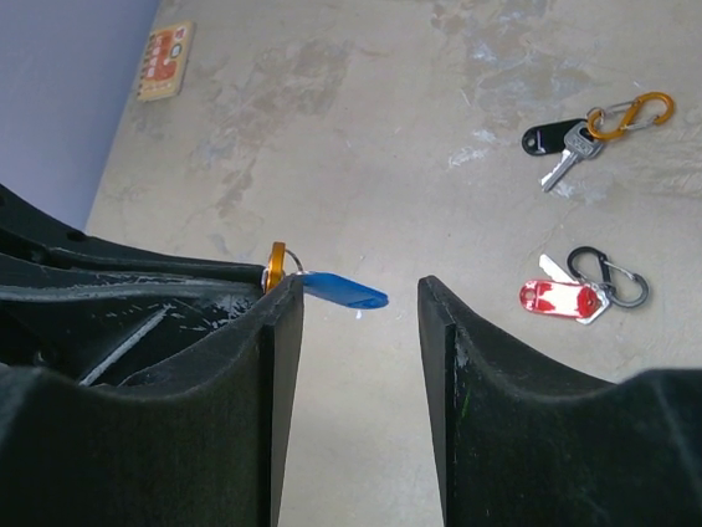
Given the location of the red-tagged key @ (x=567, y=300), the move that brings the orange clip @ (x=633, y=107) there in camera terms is 1.8 inches left, 5.0 inches down and 0.1 inches back.
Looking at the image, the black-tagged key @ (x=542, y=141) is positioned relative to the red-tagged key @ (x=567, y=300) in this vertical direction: up.
